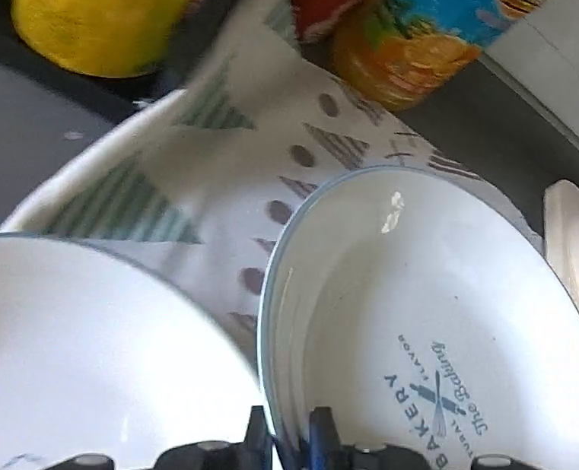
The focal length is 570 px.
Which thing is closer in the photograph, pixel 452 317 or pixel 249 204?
pixel 452 317

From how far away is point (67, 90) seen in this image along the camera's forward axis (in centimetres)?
28.1

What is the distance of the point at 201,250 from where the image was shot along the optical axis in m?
0.290

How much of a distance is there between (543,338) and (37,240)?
217 millimetres

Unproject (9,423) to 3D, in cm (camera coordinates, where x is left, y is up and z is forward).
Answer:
(11.7, -7.6, 20.5)

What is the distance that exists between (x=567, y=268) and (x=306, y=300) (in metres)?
0.320

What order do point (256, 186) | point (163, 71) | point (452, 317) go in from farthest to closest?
point (256, 186) > point (163, 71) > point (452, 317)

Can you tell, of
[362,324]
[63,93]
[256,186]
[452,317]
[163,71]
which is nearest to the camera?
[362,324]

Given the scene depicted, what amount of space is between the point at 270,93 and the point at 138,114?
4.68 inches

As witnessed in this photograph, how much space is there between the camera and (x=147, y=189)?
288 millimetres

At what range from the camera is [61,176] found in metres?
0.244

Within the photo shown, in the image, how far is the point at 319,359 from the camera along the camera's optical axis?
0.186 m

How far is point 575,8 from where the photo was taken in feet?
1.257

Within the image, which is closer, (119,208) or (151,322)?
(151,322)

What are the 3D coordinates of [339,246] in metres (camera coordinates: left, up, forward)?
(-0.018, -0.004, 0.200)

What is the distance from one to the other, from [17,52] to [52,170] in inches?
2.69

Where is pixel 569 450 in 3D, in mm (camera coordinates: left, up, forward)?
(-119, -89, 207)

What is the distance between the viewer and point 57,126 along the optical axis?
0.927 ft

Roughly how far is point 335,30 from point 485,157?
0.524ft

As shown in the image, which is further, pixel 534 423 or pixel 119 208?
pixel 119 208

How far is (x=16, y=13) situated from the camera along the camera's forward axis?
10.23 inches

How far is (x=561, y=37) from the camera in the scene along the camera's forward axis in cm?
40.9

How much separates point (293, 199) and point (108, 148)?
0.121 metres
